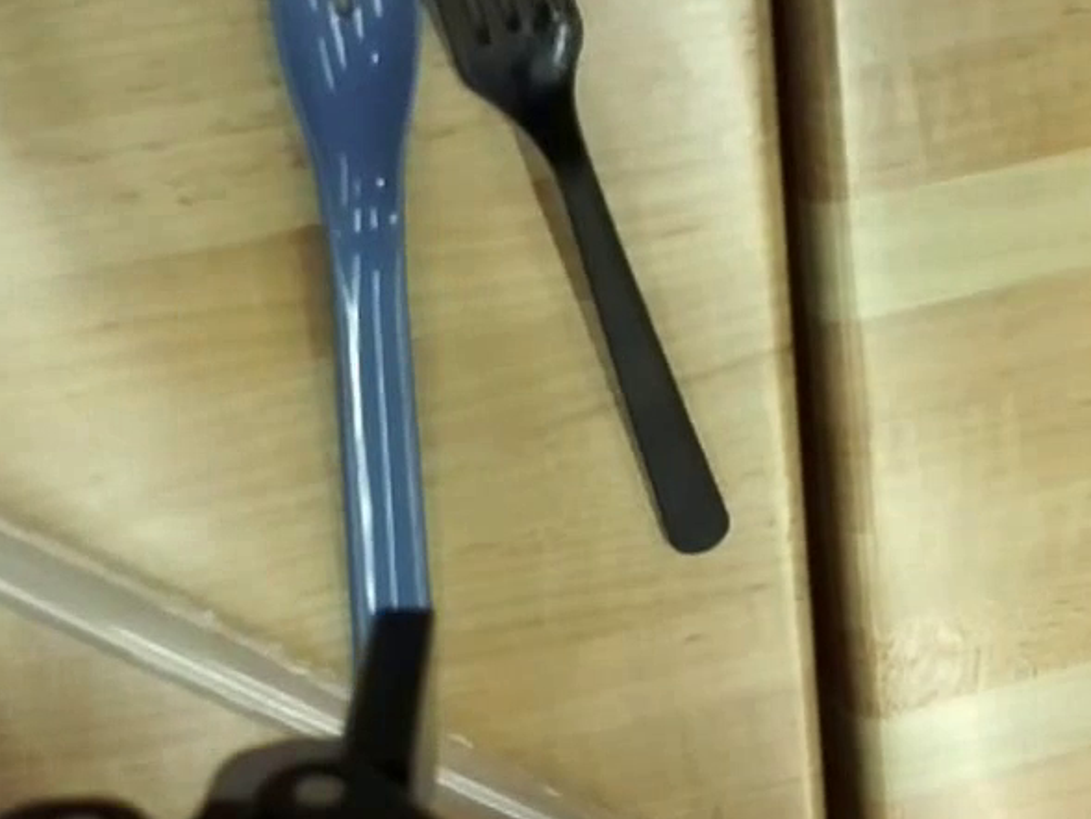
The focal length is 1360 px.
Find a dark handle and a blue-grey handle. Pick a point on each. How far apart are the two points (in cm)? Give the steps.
Dark handle: at (689, 504), depth ≈ 29.9 cm
Blue-grey handle: at (362, 204), depth ≈ 25.3 cm
Difference across the image ≈ 8.5 cm
Depth difference = 29.9 − 25.3 = 4.6 cm
Total distance = √(difference across the image² + depth difference²) = √(8.5² + 4.6²) = 9.7 cm
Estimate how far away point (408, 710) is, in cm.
13.0
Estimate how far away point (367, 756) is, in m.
0.123
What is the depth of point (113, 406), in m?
0.266
